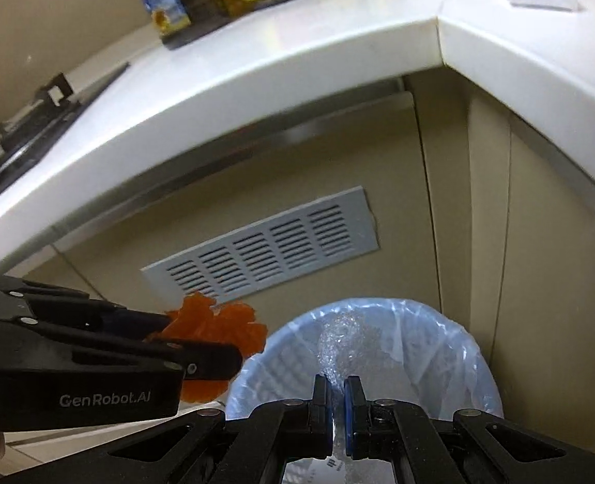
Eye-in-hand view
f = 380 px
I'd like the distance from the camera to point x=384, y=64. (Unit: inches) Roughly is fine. Approximately 10 in.
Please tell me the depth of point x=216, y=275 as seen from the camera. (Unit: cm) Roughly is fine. About 39 cm.
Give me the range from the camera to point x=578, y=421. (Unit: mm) Depth: 205 mm.
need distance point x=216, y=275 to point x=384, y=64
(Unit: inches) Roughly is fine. I get 10 in.
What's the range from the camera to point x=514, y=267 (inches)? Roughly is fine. Estimated at 12 in.
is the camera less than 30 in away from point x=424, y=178 Yes.
